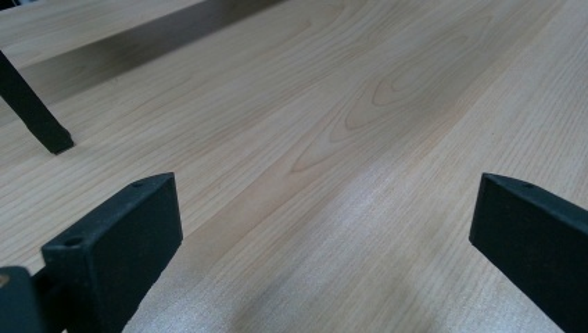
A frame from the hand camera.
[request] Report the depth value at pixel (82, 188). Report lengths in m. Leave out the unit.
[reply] 0.115
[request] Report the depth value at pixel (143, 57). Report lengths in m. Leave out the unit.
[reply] 0.189
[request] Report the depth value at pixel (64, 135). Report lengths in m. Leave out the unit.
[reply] 0.129
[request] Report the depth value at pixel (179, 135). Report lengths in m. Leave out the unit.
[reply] 0.133
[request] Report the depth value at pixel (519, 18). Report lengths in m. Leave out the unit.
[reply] 0.195
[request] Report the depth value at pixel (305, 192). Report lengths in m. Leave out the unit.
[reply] 0.107
